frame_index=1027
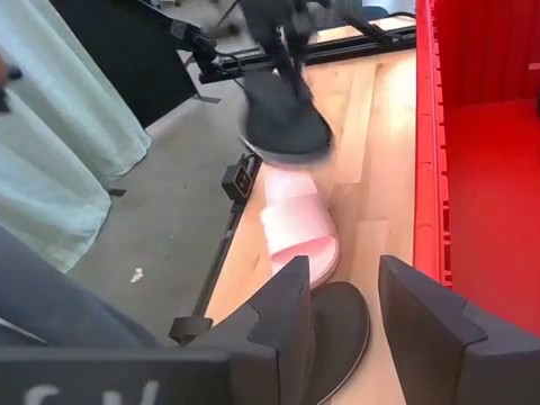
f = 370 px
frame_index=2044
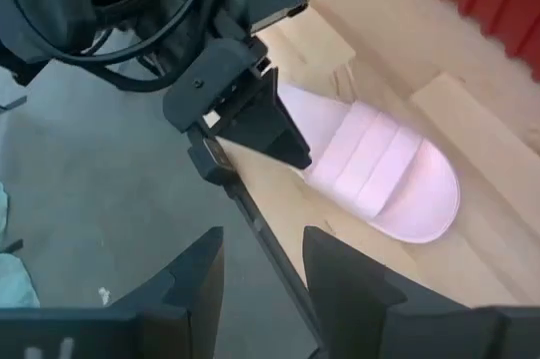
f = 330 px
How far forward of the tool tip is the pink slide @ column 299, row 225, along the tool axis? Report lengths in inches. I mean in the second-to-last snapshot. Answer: Looks like 13.8 in.
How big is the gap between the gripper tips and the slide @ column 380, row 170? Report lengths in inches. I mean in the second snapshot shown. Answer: 8.4 in.
